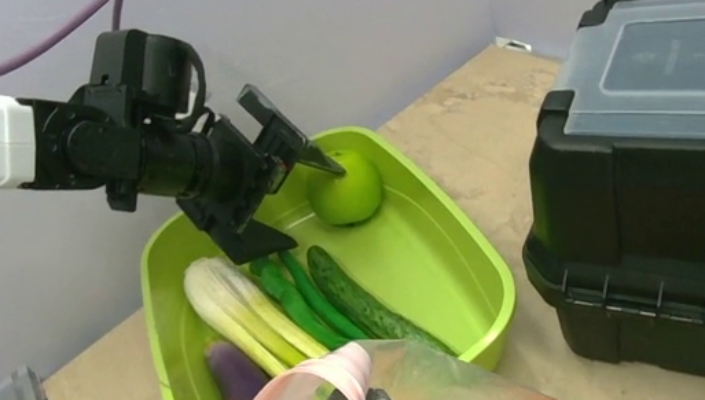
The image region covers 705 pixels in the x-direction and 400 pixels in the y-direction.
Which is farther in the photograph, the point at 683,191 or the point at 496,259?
the point at 496,259

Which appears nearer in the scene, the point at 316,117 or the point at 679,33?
the point at 679,33

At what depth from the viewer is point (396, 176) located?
1.960ft

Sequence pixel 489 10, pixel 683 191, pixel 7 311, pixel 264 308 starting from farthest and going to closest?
pixel 489 10
pixel 7 311
pixel 264 308
pixel 683 191

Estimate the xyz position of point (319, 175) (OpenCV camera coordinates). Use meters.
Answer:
(-0.033, -0.024, 0.620)

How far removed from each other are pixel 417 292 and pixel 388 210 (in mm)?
114

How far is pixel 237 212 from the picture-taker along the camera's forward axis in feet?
1.777

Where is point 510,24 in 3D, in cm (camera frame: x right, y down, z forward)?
(21.7, -23.9, 83.1)

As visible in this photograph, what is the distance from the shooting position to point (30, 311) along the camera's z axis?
643mm

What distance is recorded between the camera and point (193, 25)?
0.632 metres

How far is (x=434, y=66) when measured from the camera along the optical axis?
830 millimetres

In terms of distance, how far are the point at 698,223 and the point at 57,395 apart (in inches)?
24.54

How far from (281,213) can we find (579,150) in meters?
0.422

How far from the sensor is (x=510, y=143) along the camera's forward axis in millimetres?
672

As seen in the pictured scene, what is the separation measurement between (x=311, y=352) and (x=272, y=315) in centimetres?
6.6

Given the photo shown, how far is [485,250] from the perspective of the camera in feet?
1.501

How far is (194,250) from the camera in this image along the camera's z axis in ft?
2.143

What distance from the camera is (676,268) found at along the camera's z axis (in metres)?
0.333

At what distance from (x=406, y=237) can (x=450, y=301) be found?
100 mm

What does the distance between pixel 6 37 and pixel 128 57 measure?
0.585ft

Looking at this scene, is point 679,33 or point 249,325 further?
point 249,325

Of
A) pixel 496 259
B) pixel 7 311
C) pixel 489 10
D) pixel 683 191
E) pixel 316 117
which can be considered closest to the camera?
pixel 683 191

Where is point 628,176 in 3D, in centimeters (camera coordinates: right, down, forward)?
(14.7, -1.2, 31.4)
